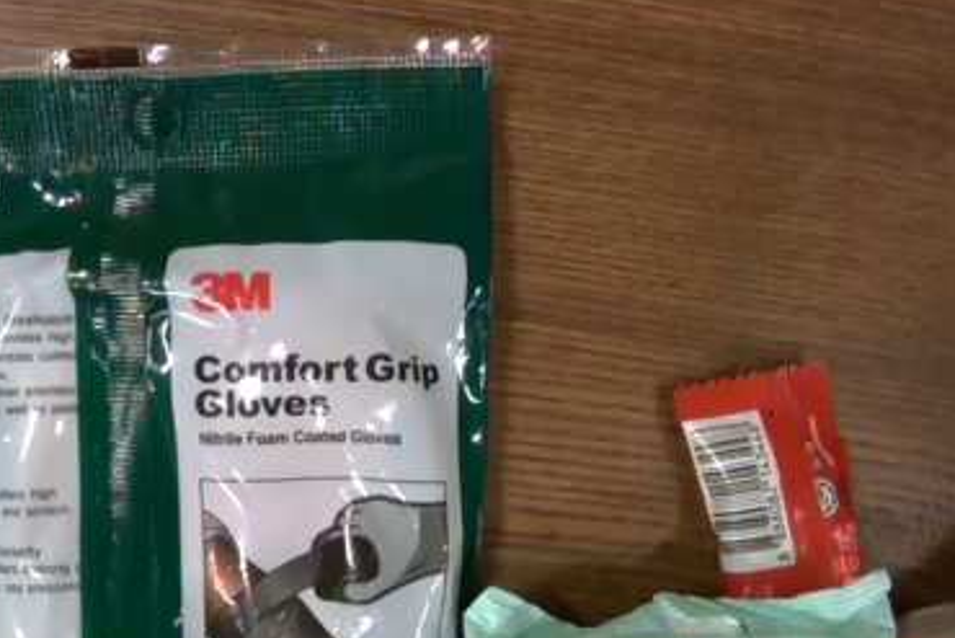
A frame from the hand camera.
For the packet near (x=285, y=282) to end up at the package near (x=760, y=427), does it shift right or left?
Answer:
Right.
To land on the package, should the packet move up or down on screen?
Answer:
Down.
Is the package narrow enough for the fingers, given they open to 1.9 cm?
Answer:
Nope.
